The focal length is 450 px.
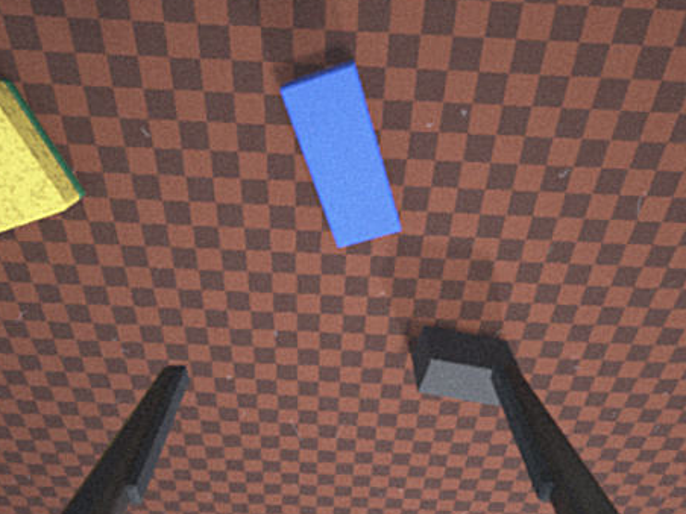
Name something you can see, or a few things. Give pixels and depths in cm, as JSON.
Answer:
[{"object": "block", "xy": [342, 152], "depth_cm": 24.7}, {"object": "sponge", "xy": [6, 164], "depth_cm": 25.2}]

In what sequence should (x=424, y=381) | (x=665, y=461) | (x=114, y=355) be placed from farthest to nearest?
(x=665, y=461) > (x=114, y=355) > (x=424, y=381)

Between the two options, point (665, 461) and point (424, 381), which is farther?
point (665, 461)

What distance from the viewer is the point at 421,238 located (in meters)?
0.299

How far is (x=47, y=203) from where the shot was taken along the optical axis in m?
0.264

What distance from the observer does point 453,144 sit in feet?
0.877

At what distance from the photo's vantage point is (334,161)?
25.0cm

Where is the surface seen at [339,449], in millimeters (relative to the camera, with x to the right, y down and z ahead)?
(-3, 174, 406)

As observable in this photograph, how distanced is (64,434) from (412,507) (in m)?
0.333

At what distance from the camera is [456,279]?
0.314 meters

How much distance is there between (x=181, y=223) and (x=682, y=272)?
343 mm

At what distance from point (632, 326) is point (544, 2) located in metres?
0.238

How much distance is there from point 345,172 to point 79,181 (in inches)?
6.65

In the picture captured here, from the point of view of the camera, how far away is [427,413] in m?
0.381

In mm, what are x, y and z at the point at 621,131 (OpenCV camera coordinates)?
(164, -74, 262)

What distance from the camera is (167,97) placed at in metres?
0.257

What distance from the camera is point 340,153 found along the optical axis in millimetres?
248

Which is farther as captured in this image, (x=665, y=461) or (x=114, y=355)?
(x=665, y=461)
